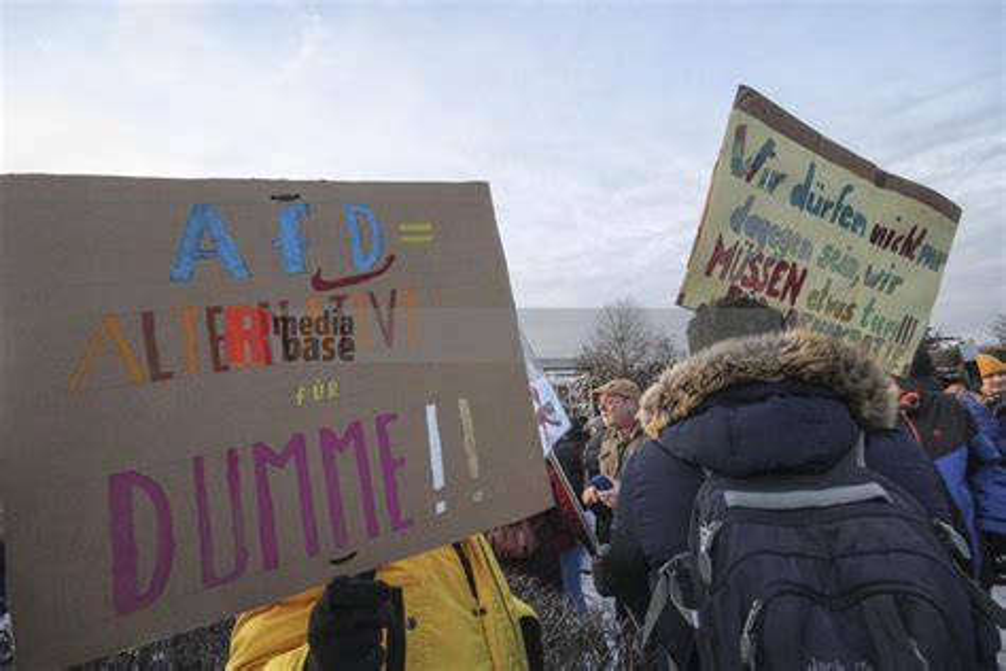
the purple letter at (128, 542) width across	0.2 ft
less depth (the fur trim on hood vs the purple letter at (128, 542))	the purple letter
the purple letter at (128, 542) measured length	0.5 ft
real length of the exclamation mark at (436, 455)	0.5 ft
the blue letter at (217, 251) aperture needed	0.3 ft
